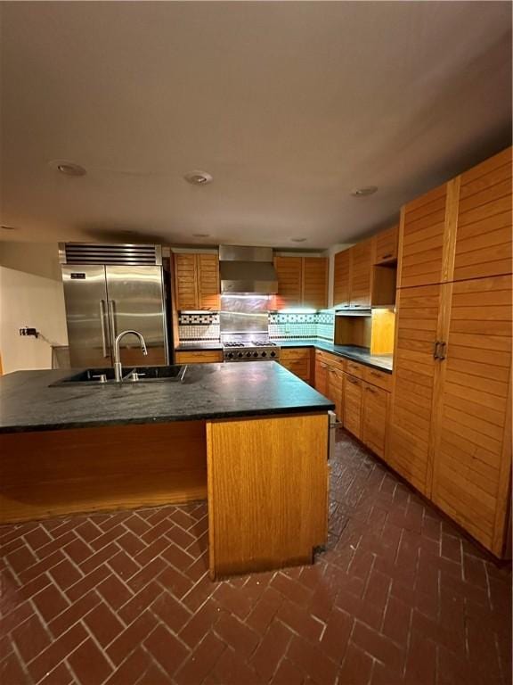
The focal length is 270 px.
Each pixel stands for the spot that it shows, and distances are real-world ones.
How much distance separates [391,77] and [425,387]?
1.81 meters

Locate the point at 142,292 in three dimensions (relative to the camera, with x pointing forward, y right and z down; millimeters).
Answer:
(3576, -1527, -665)

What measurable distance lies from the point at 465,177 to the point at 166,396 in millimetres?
2212

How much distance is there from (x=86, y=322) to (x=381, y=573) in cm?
390

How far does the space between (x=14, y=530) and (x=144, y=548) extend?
3.00ft

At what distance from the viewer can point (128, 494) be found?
74.6 inches

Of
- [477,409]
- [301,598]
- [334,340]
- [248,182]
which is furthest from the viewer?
[334,340]

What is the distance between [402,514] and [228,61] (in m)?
2.74

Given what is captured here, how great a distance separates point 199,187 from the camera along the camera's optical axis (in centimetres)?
224

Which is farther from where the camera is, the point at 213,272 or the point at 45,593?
the point at 213,272

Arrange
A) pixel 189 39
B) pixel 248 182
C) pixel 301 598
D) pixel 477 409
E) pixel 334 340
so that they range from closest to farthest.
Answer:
pixel 189 39
pixel 301 598
pixel 477 409
pixel 248 182
pixel 334 340

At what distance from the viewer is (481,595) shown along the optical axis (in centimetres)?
133

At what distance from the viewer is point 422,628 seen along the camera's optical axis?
1187mm

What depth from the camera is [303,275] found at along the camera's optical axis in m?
4.38

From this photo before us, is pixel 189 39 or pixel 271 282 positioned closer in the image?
pixel 189 39

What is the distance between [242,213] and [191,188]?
0.73 meters

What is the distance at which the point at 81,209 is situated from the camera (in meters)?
2.69

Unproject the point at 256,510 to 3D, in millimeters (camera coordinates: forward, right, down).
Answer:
(1399, 2, 884)

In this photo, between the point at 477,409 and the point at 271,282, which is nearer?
the point at 477,409

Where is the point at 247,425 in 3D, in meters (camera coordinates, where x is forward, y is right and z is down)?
(1.35, -0.05, 0.42)

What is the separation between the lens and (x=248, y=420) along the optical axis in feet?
4.42

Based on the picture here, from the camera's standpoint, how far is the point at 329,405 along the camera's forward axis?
139 centimetres

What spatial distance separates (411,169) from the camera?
1933mm
